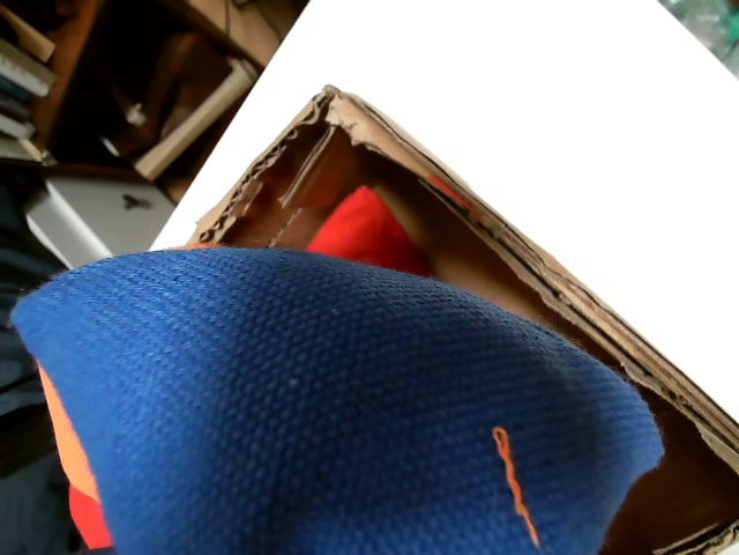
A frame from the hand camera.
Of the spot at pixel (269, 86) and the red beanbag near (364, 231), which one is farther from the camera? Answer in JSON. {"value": "spot at pixel (269, 86)"}
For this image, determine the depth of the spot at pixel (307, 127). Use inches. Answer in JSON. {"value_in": 3.6}
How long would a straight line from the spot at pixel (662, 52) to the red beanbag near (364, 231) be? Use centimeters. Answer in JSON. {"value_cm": 12.3}
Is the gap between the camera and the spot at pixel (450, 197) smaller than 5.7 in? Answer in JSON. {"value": true}
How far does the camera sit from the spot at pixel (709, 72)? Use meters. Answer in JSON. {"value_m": 0.136}
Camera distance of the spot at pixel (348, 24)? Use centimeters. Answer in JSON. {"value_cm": 16.5}
